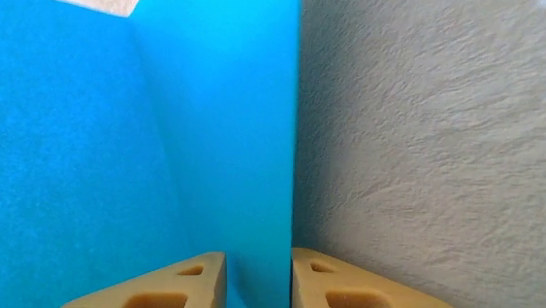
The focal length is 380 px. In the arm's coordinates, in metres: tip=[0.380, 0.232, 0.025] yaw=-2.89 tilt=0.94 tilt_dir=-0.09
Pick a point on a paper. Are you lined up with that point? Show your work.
Paper: pixel (219, 92)
Where the gripper would land if lowered straight down: (258, 266)
Offset right in the image ~ -0.012 m
Offset up in the image ~ 0.042 m
Image right, in the arm's axes = (cos(yaw), sin(yaw)) = (cos(-2.89), sin(-2.89)) = (-0.969, -0.249)
Image up, in the arm's axes = (-sin(yaw), cos(yaw)) = (0.249, -0.969)
Move = offset right * image right + offset up * image up = -0.012 * (-0.969, -0.249) + 0.042 * (0.249, -0.969) = (0.022, -0.038) m
Target = tip + move = (0.380, 0.232) + (0.022, -0.038) = (0.402, 0.194) m
Distance to move = sqrt(0.022**2 + (-0.038)**2) = 0.044 m
Lined up (within 0.02 m)? 0.044 >= 0.02, so no
